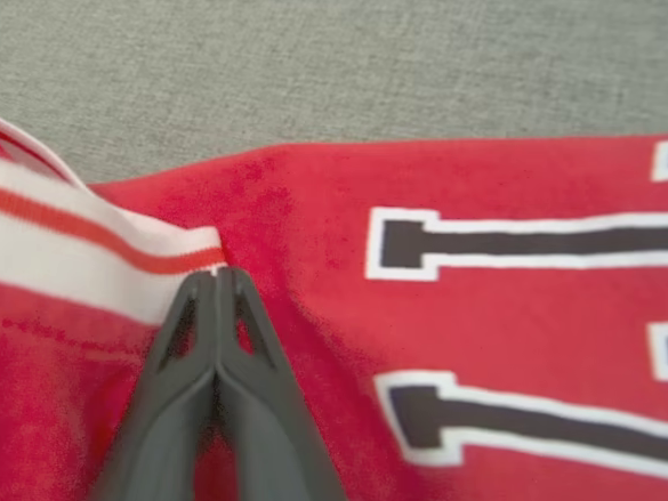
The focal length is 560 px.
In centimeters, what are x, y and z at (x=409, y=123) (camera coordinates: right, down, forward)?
(1.8, -3.2, 15.0)

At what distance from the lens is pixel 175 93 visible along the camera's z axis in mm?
167

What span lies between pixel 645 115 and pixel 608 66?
1.6cm

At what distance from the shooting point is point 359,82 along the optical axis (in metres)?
0.16

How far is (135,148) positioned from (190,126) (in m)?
0.02

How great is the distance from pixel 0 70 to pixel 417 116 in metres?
0.15

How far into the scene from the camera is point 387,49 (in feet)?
0.53

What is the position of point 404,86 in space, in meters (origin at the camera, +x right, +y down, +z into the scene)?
(0.018, -0.043, 0.156)

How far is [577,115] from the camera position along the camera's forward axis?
0.476 feet

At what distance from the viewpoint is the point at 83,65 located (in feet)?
0.59

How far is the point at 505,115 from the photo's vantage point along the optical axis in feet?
0.48

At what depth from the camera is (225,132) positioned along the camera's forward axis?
15.8 cm

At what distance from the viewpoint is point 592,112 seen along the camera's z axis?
0.14 meters

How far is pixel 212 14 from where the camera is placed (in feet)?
0.59

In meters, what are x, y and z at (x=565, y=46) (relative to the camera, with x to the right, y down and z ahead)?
(0.056, -0.050, 0.154)
